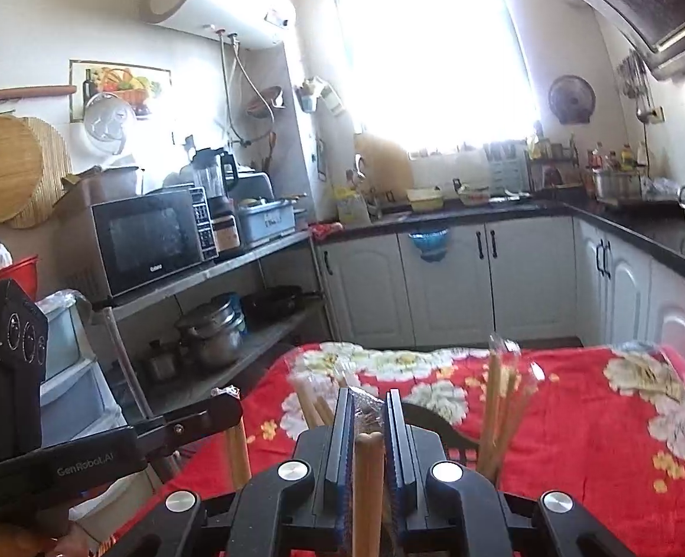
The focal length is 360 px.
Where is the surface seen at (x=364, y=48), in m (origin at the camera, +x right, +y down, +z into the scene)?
(0.116, -1.576, 2.121)

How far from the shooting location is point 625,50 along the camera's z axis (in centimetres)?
119.1

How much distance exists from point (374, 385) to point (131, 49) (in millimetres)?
1742

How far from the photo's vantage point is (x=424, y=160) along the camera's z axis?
2.094m

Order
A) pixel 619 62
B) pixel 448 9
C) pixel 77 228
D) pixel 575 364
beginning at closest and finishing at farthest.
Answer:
pixel 575 364, pixel 77 228, pixel 619 62, pixel 448 9

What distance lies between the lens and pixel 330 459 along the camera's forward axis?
81 millimetres

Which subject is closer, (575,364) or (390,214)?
(575,364)

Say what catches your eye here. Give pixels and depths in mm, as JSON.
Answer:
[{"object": "microwave", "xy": [153, 243], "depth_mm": 993}, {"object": "basket", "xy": [460, 438], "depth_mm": 261}]

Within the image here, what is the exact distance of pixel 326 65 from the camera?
7.011 feet

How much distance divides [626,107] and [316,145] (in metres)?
1.911

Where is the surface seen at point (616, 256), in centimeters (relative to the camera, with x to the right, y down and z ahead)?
(82.8, -8.7, 87.3)

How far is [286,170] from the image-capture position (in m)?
2.068

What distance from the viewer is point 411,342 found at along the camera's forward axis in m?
1.821

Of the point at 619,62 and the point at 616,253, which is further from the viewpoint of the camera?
the point at 619,62

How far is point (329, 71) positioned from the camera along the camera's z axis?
2141mm

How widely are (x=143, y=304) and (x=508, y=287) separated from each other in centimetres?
146.6

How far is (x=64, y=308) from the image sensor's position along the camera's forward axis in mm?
703

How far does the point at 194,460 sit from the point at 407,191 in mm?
1836
